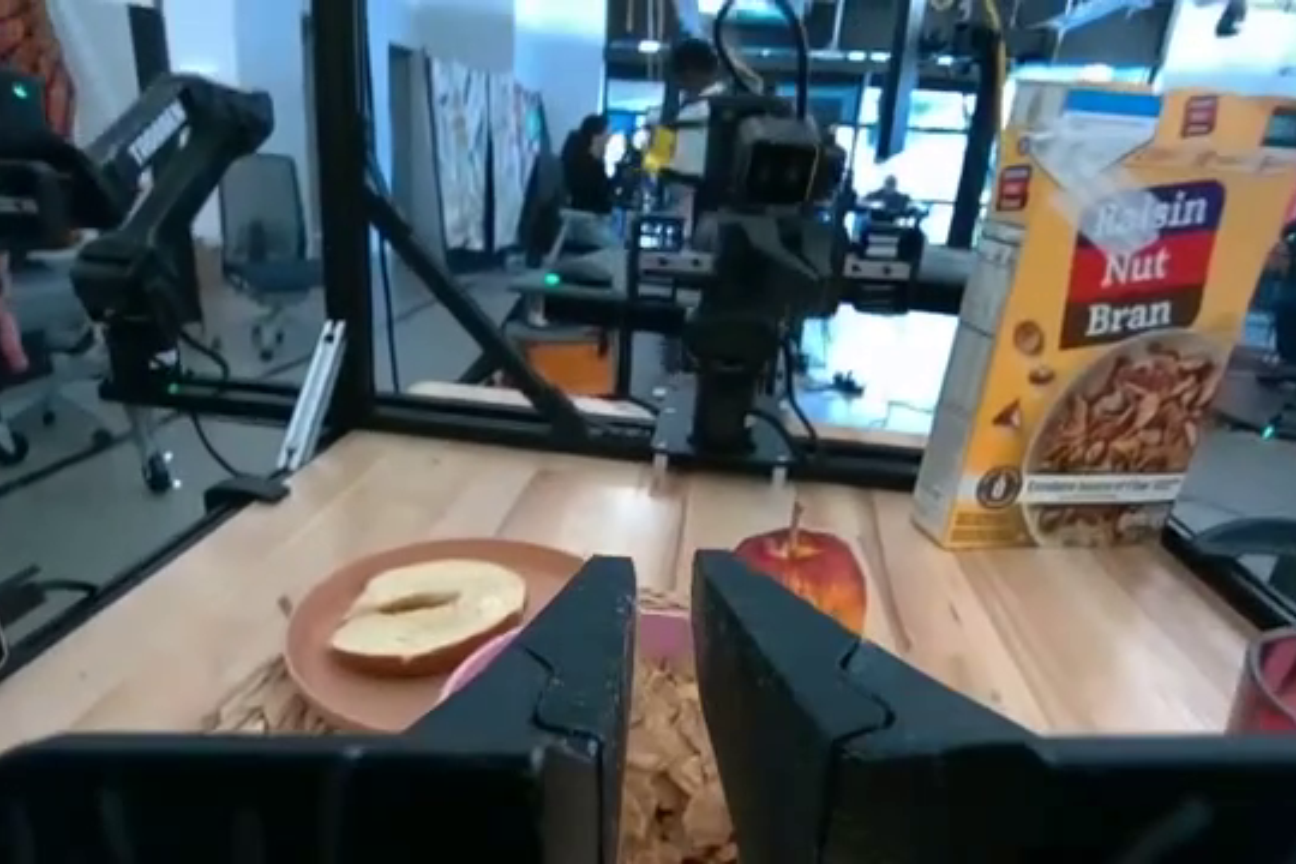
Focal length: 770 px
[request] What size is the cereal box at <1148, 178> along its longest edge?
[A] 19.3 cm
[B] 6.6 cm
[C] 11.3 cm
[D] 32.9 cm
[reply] D
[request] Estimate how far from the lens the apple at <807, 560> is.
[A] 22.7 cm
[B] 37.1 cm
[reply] B
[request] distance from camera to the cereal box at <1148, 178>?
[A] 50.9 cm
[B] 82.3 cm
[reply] A
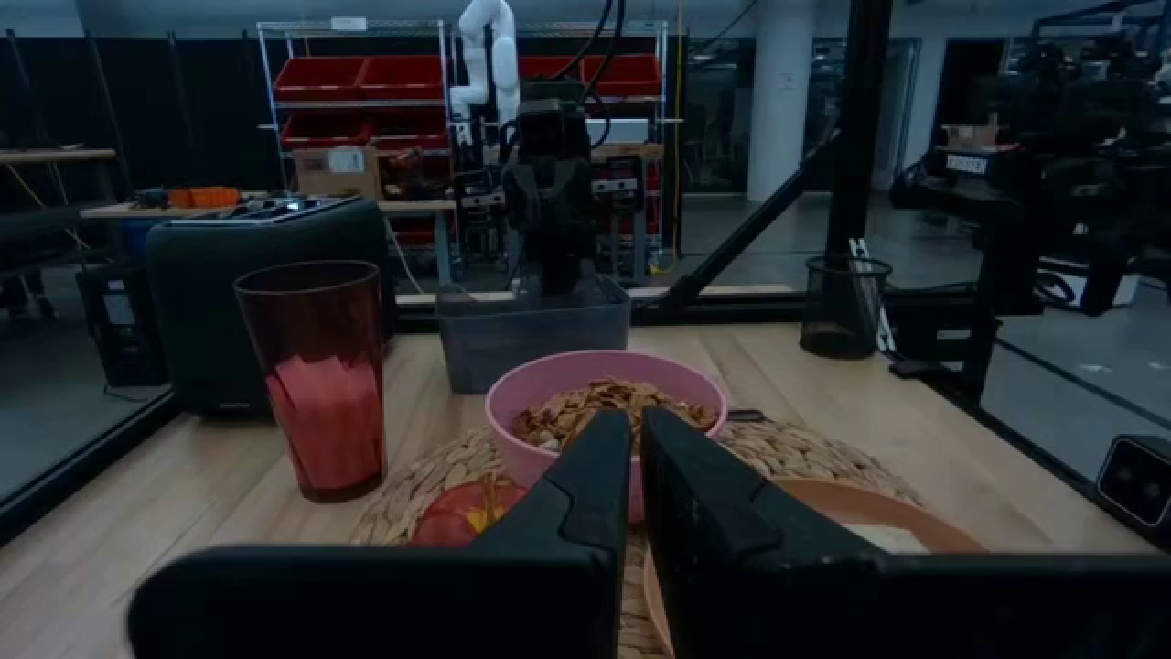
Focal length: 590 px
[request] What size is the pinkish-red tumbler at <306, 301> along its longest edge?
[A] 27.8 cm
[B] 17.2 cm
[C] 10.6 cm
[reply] B
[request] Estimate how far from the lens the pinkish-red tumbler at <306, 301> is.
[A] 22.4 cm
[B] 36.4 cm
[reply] B
